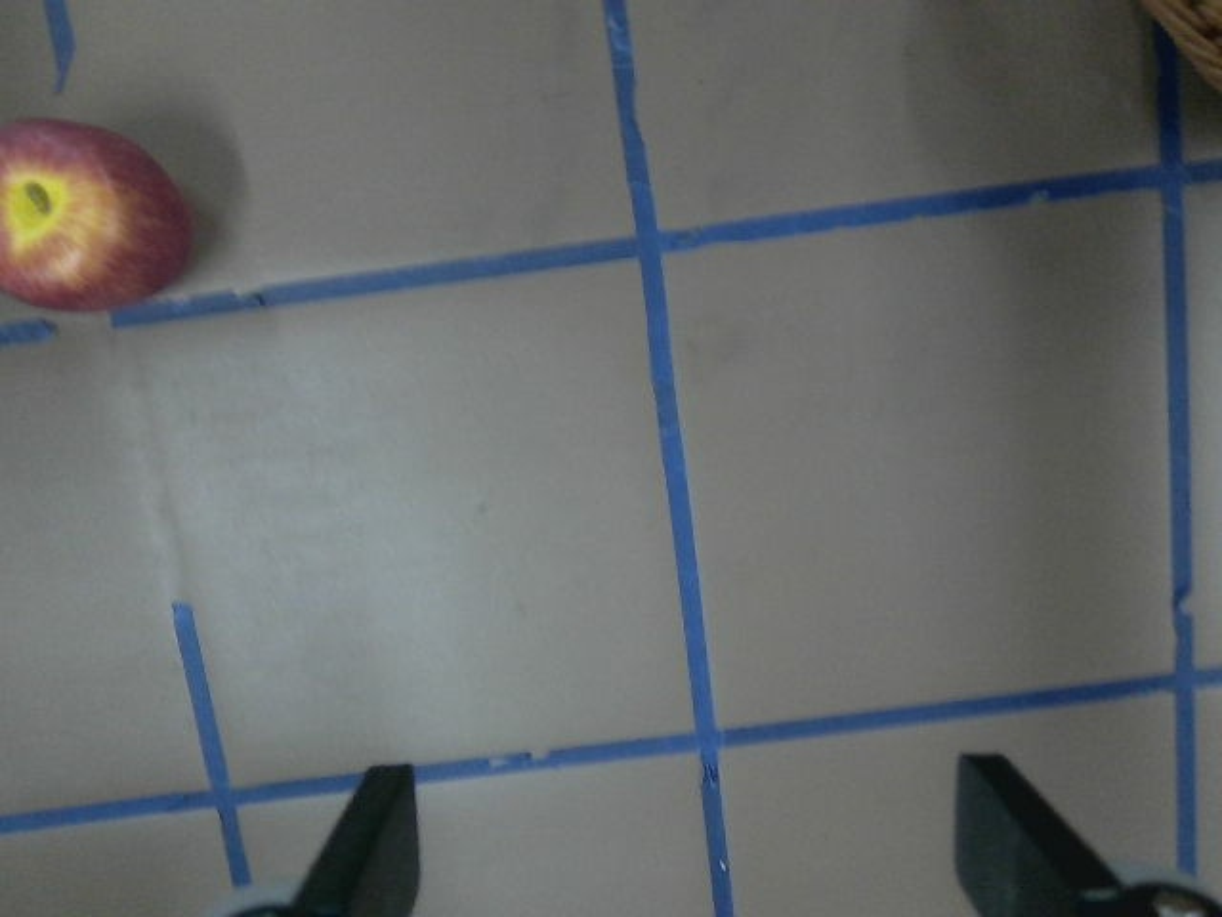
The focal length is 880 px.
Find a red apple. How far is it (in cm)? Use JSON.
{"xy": [96, 220], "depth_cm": 33.6}
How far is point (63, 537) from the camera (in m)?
0.419
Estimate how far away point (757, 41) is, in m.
0.383
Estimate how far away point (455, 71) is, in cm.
38.5
